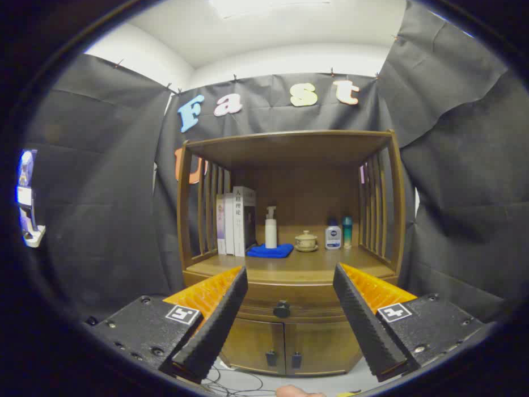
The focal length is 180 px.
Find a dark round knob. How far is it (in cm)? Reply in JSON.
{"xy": [282, 311], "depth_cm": 30.5}
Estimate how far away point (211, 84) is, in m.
1.305
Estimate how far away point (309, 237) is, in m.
0.652
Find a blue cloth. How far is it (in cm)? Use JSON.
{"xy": [259, 251], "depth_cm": 59.3}
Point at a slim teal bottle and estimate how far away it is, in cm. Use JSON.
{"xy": [347, 219], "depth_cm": 68.6}
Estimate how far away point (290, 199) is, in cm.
74.4
